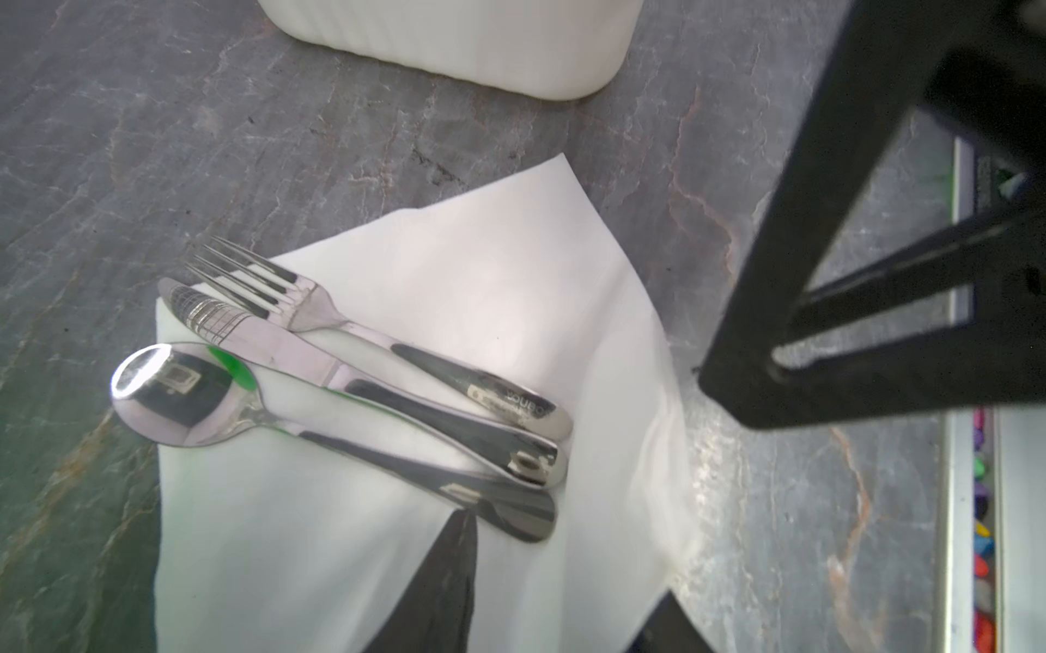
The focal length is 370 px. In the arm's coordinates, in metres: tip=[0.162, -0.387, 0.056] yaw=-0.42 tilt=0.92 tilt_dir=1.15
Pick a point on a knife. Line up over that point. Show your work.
Knife: at (524, 456)
Where the gripper would land: (524, 527)
Gap right in the picture ≈ 0.000 m
Gap up in the picture ≈ 0.022 m
Picture right, in the arm's axes = (cos(yaw), sin(yaw)) = (cos(-0.42), sin(-0.42)) = (0.913, -0.408)
Picture up, in the arm's axes = (-sin(yaw), cos(yaw)) = (0.408, 0.913)
Move = gap right × picture right + gap up × picture up = 0.000 × (0.913, -0.408) + 0.022 × (0.408, 0.913) = (0.009, 0.020) m
Target = tip + move = (0.162, -0.387) + (0.009, 0.020) = (0.171, -0.367) m
Length of the move = √(0.009² + 0.020²) = 0.022 m
Lined up before the move (within 0.02 m)? 0.022 ≥ 0.02, so no
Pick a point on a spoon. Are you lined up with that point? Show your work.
Spoon: at (183, 390)
Where the gripper would land: (524, 527)
Gap right in the picture ≈ -0.131 m
Gap up in the picture ≈ 0.044 m
Picture right, in the arm's axes = (cos(yaw), sin(yaw)) = (cos(-0.42), sin(-0.42)) = (0.913, -0.408)
Picture up, in the arm's axes = (-sin(yaw), cos(yaw)) = (0.408, 0.913)
Move = gap right × picture right + gap up × picture up = -0.131 × (0.913, -0.408) + 0.044 × (0.408, 0.913) = (-0.102, 0.094) m
Target = tip + move = (0.162, -0.387) + (-0.102, 0.094) = (0.060, -0.293) m
Length of the move = √((-0.102)² + 0.094²) = 0.139 m
Lined up (within 0.02 m)? 0.139 ≥ 0.02, so no
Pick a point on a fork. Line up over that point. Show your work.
Fork: at (285, 297)
Where the gripper would land: (524, 527)
Gap right in the picture ≈ -0.104 m
Gap up in the picture ≈ 0.084 m
Picture right, in the arm's axes = (cos(yaw), sin(yaw)) = (cos(-0.42), sin(-0.42)) = (0.913, -0.408)
Picture up, in the arm's axes = (-sin(yaw), cos(yaw)) = (0.408, 0.913)
Move = gap right × picture right + gap up × picture up = -0.104 × (0.913, -0.408) + 0.084 × (0.408, 0.913) = (-0.061, 0.119) m
Target = tip + move = (0.162, -0.387) + (-0.061, 0.119) = (0.101, -0.268) m
Length of the move = √((-0.061)² + 0.119²) = 0.134 m
Lined up before the move (within 0.02 m)? 0.134 ≥ 0.02, so no
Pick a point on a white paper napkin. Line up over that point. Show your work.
White paper napkin: at (496, 277)
Where the gripper would land: (524, 527)
Gap right in the picture ≈ -0.012 m
Gap up in the picture ≈ 0.094 m
Picture right, in the arm's axes = (cos(yaw), sin(yaw)) = (cos(-0.42), sin(-0.42)) = (0.913, -0.408)
Picture up, in the arm's axes = (-sin(yaw), cos(yaw)) = (0.408, 0.913)
Move = gap right × picture right + gap up × picture up = -0.012 × (0.913, -0.408) + 0.094 × (0.408, 0.913) = (0.027, 0.091) m
Target = tip + move = (0.162, -0.387) + (0.027, 0.091) = (0.189, -0.296) m
Length of the move = √(0.027² + 0.091²) = 0.095 m
Lined up before the move (within 0.02 m)? 0.095 ≥ 0.02, so no
